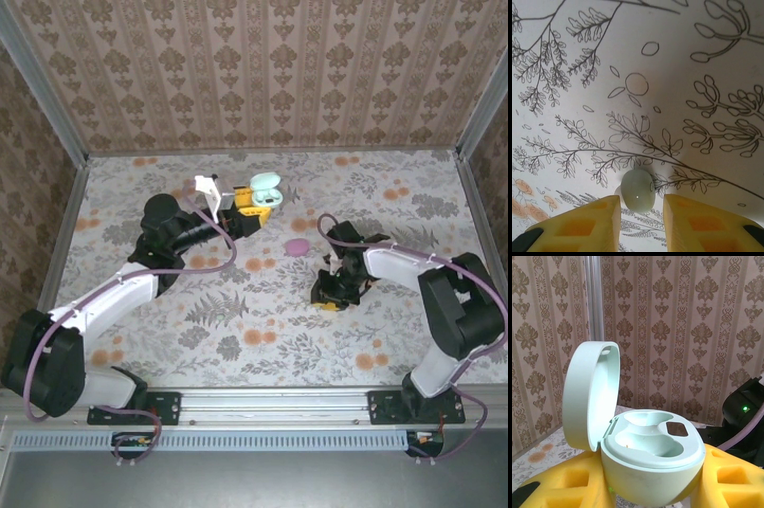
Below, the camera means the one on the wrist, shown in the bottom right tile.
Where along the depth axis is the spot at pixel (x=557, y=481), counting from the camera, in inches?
2.6 in

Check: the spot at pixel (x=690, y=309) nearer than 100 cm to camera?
yes

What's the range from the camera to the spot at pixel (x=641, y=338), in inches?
29.6 in

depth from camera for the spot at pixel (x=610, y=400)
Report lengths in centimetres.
10.5 cm

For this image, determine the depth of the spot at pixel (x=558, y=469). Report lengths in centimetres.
7.0 cm

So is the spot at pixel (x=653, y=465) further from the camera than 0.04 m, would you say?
yes

